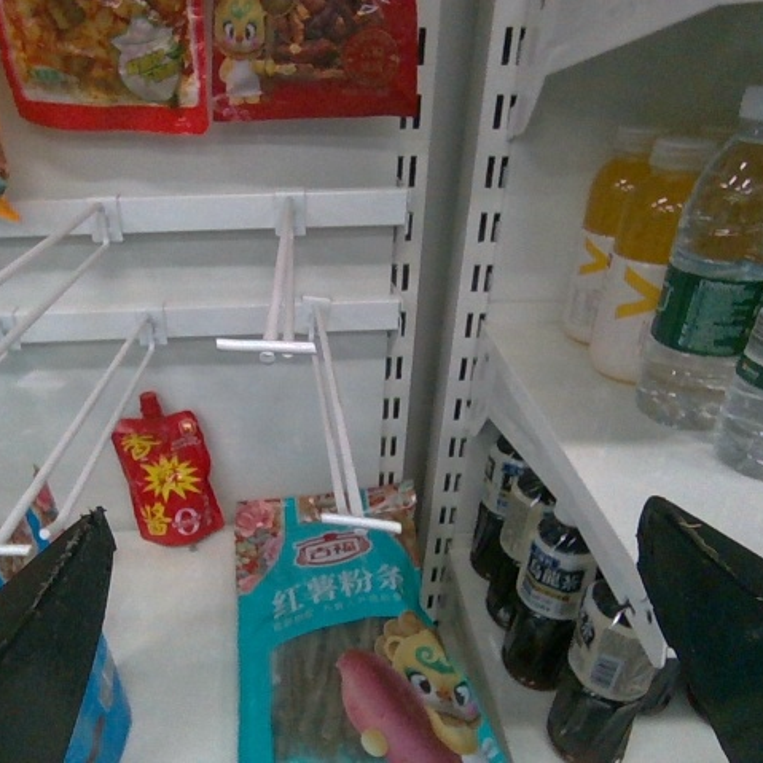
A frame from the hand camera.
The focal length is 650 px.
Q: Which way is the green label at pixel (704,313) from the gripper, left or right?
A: Right.
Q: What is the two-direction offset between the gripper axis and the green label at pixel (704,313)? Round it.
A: Right: 24 cm / down: 10 cm.
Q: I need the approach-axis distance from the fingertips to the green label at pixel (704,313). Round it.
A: 31 cm.
